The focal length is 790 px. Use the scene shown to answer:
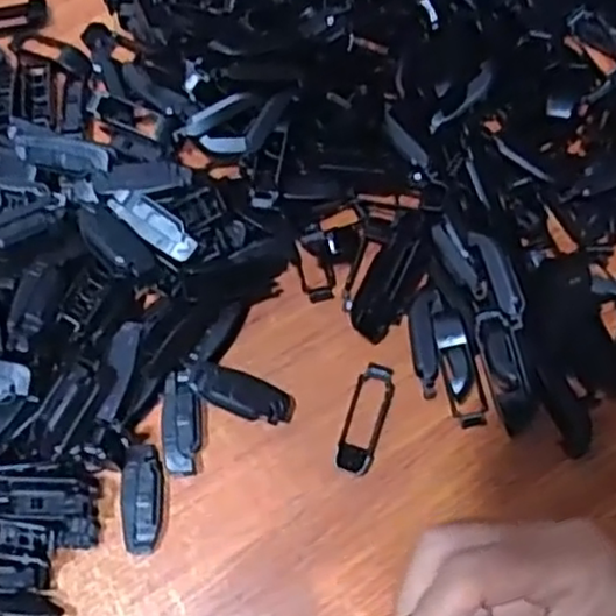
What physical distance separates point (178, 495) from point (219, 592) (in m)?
0.049

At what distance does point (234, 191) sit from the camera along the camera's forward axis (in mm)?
424

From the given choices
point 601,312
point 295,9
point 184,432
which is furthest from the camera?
point 295,9

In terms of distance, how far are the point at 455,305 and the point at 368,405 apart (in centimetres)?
6.5

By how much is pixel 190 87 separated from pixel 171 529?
0.229 m

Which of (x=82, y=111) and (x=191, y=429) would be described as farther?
(x=82, y=111)

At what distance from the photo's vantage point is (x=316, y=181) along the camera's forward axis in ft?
1.379

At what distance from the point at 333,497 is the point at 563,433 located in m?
0.113

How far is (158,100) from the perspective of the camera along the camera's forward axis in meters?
0.447

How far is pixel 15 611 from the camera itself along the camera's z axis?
338mm

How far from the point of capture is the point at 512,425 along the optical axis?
385mm

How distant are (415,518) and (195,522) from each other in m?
0.103

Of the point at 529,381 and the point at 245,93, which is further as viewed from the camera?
the point at 245,93

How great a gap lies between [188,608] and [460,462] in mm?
144

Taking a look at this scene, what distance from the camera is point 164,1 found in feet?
1.487

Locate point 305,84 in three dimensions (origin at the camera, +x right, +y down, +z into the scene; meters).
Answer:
(-0.001, -0.117, 0.417)

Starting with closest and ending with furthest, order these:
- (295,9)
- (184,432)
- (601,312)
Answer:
(184,432) → (601,312) → (295,9)

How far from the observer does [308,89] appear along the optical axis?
0.417m

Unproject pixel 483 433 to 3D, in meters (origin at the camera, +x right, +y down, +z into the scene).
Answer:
(0.084, 0.060, 0.383)

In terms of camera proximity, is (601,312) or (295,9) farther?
(295,9)

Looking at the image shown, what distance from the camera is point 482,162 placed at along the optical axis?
0.413 meters

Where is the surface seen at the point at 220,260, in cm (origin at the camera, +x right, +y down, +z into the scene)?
(-4.4, -2.4, 39.3)

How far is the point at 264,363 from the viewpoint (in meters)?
0.397
